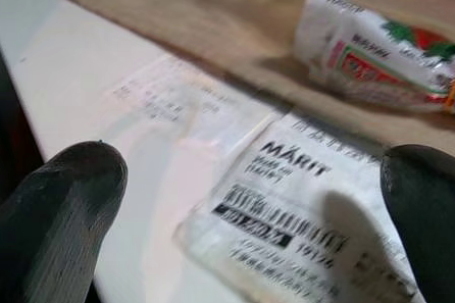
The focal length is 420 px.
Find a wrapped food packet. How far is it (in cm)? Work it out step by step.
Position in the image: (415, 77)
Edges: (409, 109), (433, 32)
Apparent span = √((433 − 409)² + (109 − 32)²) = 81 px
Actual span ≈ 2.8 cm
Distance = focal length × actual span / apparent span = 420 × 2.8 / 81 = 14.5 cm
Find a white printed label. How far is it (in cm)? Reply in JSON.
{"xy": [314, 225], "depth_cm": 12.2}
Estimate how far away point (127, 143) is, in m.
0.158
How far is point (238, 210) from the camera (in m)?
0.130
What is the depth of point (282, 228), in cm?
12.3
